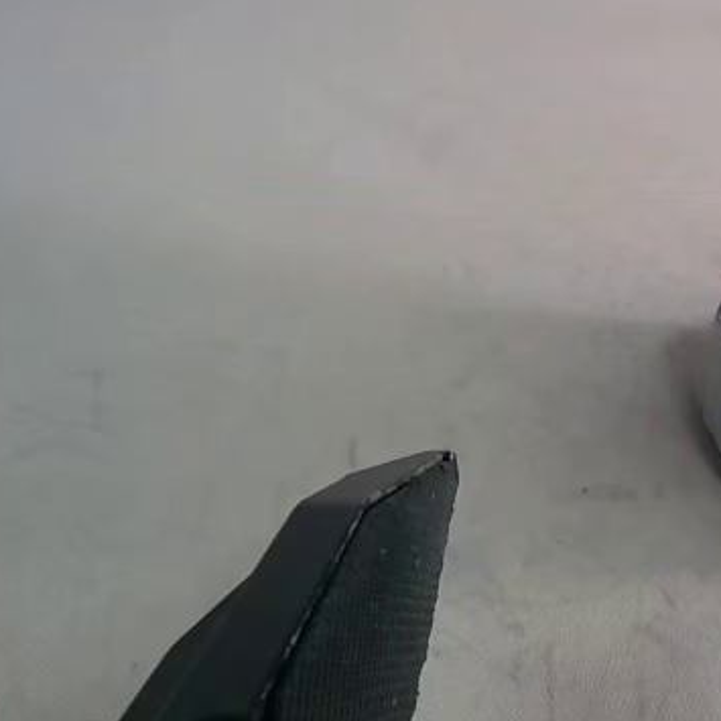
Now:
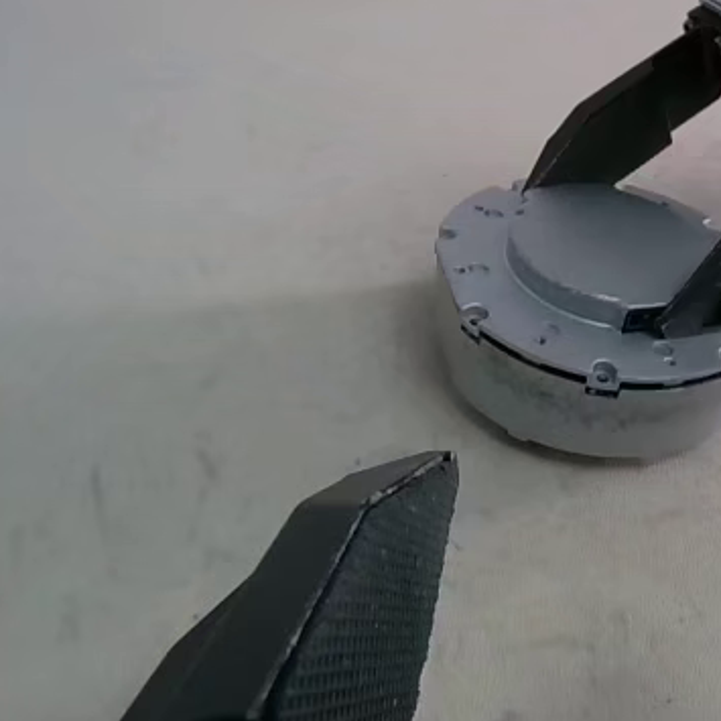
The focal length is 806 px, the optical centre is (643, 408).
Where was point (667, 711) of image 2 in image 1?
out of view
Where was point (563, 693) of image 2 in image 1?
out of view
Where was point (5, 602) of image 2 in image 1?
[258, 546]
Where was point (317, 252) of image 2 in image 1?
[572, 276]
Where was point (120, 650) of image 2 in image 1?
hidden
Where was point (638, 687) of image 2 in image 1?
out of view
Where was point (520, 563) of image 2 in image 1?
out of view
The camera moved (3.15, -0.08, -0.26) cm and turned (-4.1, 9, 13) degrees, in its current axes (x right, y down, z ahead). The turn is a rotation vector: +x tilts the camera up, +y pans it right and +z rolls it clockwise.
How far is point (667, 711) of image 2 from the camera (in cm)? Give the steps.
In image 1: out of view, so can't triangulate
Estimated depth ≈ 18.1 cm
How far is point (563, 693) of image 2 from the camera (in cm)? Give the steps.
In image 1: out of view, so can't triangulate
Estimated depth ≈ 18.0 cm
